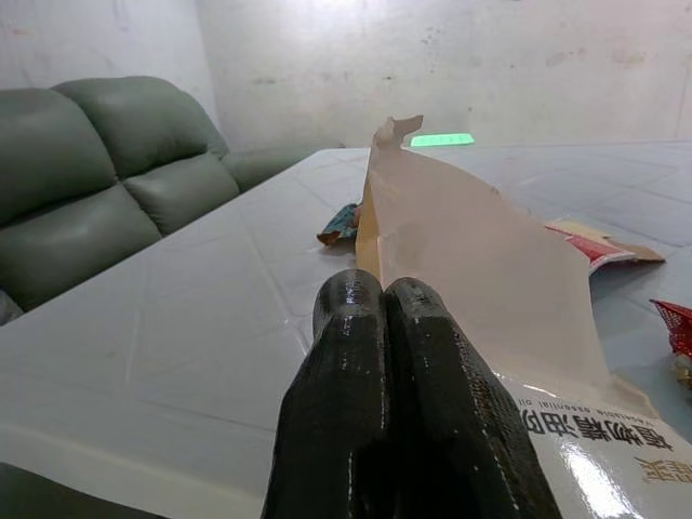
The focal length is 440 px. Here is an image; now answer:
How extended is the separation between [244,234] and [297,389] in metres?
0.470

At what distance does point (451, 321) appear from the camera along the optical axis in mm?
75

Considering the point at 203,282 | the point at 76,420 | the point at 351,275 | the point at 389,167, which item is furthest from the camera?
the point at 203,282

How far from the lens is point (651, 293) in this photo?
0.986 feet

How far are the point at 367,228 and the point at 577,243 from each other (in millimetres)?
267

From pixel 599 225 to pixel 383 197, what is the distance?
1.199 ft

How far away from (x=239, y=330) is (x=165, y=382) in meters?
0.063

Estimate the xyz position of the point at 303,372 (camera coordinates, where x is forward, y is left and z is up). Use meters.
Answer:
(0.069, 0.007, -0.018)

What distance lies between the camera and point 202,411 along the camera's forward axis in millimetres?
242

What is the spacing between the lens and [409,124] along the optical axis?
6.33 inches

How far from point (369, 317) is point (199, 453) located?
0.181m

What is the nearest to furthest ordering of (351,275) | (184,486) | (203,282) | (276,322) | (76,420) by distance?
(351,275)
(184,486)
(76,420)
(276,322)
(203,282)

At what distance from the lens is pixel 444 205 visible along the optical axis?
16.1 centimetres

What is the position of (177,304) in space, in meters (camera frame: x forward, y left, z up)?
(0.366, 0.142, -0.040)

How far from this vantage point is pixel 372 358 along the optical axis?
0.216ft

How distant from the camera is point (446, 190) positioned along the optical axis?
0.540ft

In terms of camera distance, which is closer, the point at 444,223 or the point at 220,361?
the point at 444,223

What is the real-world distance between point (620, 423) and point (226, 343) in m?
0.245

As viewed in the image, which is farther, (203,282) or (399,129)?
(203,282)

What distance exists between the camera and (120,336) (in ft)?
1.072

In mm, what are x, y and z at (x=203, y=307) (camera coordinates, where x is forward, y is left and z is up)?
(358, 117, -42)

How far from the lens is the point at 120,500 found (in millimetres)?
223
